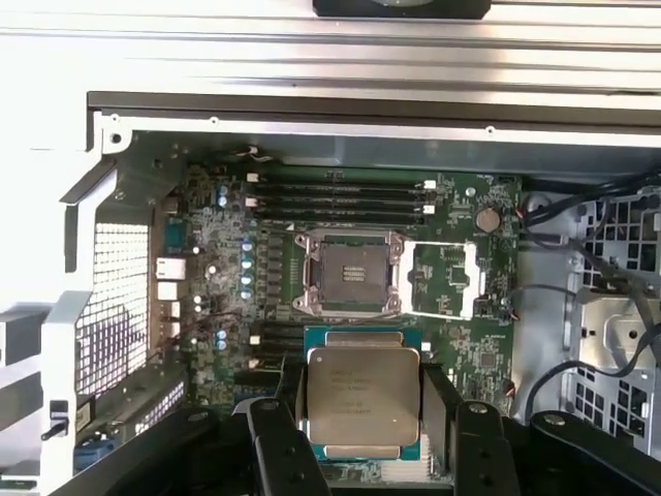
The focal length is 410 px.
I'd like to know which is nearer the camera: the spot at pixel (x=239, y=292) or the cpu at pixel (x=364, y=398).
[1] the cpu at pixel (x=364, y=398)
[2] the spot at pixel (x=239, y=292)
1
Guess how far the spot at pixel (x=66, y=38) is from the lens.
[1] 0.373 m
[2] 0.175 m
1
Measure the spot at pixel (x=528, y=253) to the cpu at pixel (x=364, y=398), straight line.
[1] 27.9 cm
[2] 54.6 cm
1
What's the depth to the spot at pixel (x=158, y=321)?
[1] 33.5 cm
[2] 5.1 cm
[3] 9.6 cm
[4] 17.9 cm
1
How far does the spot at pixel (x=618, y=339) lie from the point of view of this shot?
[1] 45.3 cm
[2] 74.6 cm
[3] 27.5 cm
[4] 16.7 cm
3
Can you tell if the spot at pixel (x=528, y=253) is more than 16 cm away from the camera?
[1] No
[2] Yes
2
